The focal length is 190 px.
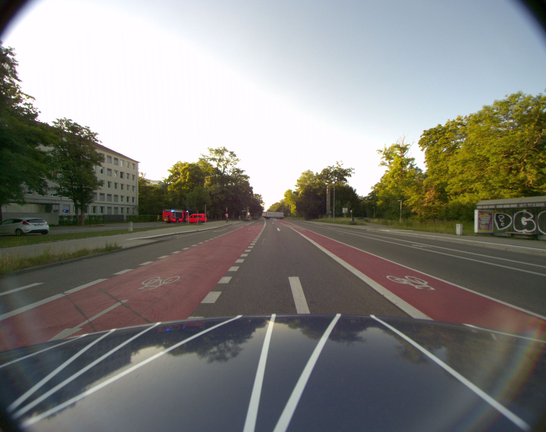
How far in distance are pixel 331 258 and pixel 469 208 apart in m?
26.4

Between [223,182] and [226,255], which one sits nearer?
[226,255]

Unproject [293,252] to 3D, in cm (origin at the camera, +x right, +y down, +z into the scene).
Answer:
(90, 157, 885)

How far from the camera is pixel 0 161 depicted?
13600 millimetres

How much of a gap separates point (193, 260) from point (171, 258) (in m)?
1.20

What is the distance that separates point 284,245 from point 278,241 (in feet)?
5.49

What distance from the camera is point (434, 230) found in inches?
773

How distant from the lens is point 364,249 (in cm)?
976

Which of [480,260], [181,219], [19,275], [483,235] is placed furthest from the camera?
[181,219]

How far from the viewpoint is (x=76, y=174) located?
2833 centimetres

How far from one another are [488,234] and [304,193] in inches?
2104

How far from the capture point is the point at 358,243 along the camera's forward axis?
38.6 ft

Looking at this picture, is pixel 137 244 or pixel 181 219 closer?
pixel 137 244

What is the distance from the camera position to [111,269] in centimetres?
655

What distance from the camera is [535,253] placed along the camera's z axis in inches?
347

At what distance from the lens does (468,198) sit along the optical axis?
24330mm

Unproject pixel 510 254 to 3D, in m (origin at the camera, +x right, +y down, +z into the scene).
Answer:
(11.64, 1.76, 9.45)

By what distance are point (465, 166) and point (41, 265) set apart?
39103 millimetres

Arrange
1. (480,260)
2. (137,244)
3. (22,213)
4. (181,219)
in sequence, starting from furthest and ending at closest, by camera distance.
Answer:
(181,219) → (22,213) → (137,244) → (480,260)

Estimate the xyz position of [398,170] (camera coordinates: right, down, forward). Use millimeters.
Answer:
(29541, -11132, 45384)

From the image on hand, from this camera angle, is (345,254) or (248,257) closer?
(248,257)

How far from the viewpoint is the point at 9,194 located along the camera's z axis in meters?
14.5

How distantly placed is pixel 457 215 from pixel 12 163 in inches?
1696
